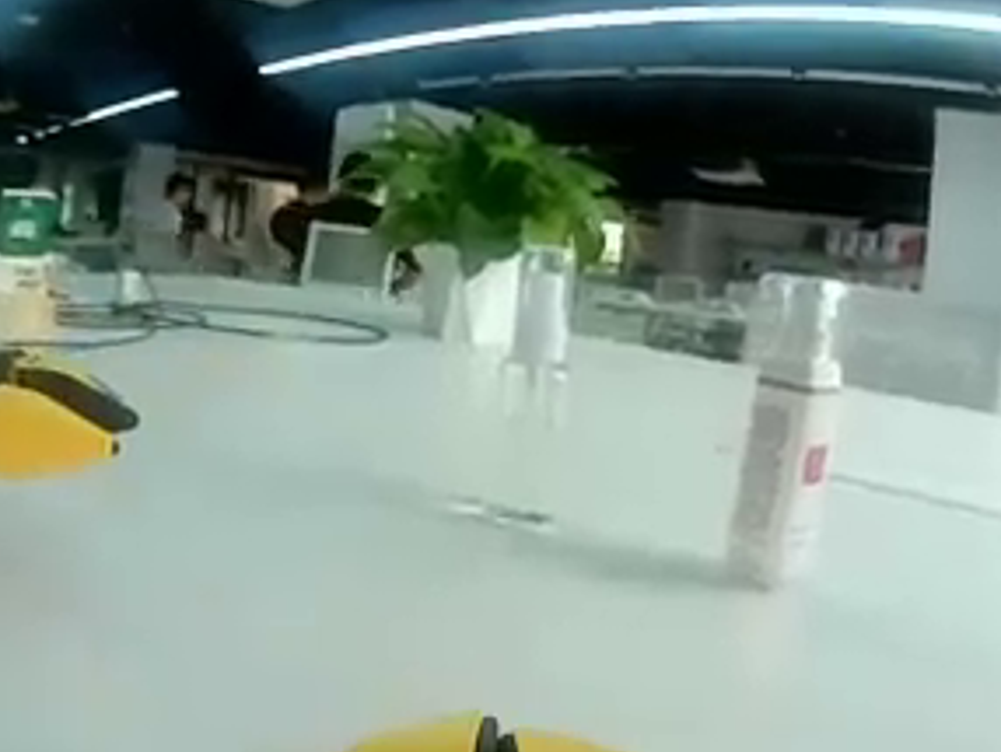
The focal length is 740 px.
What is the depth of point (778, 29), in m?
3.868
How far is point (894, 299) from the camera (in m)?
1.102
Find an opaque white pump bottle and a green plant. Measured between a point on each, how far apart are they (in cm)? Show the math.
Opaque white pump bottle: at (799, 365), depth: about 26.5 cm
Green plant: at (477, 187), depth: about 89.8 cm
Difference across the image: about 27.1 cm
Depth difference = 89.8 - 26.5 = 63.3 cm
Total distance = sqrt(difference across the image^2 + depth difference^2) = sqrt(27.1^2 + 63.3^2) = 68.9 cm
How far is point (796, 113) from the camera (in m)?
4.804
